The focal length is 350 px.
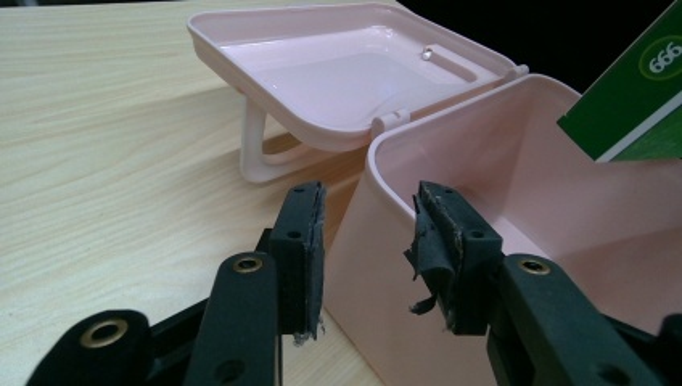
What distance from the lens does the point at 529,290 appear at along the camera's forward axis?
63 millimetres

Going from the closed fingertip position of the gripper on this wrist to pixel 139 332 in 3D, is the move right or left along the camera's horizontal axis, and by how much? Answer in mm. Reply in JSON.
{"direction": "left", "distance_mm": 43}

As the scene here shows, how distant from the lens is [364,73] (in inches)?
11.00

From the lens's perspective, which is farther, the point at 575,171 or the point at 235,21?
the point at 575,171

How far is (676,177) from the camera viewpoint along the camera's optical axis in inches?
9.25

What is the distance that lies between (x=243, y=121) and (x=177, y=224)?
0.09 m

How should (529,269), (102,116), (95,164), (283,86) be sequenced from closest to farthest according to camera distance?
(529,269) < (283,86) < (95,164) < (102,116)

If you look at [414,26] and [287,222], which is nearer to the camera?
[287,222]

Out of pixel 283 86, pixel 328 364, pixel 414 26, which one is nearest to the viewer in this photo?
pixel 328 364

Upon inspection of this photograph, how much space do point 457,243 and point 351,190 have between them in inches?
9.19

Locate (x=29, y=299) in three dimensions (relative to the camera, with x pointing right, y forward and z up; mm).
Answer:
(-172, 191, -59)

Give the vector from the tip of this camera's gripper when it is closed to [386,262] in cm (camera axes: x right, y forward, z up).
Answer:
(1.2, 5.0, -2.5)

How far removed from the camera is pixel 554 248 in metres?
0.31

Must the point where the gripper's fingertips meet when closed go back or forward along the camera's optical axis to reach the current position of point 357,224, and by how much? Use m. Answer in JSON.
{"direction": "forward", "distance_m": 0.055}

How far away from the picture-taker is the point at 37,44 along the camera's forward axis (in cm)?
32.3

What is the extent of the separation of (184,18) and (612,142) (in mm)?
450

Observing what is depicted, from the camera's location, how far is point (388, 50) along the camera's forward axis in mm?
320

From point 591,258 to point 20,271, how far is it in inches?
15.82

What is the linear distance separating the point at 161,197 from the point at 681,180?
0.36m

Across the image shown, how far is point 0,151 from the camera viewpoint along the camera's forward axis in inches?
9.57

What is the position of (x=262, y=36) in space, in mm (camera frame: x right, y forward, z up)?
(-60, 267, 121)

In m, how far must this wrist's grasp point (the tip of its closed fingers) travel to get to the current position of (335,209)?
0.18

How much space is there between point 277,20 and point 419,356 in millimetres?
252

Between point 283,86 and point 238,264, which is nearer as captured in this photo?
point 238,264

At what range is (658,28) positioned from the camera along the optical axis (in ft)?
0.44

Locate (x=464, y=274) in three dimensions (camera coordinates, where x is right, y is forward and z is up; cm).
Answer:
(2.7, 7.7, -1.8)

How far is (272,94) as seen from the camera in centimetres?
17.7
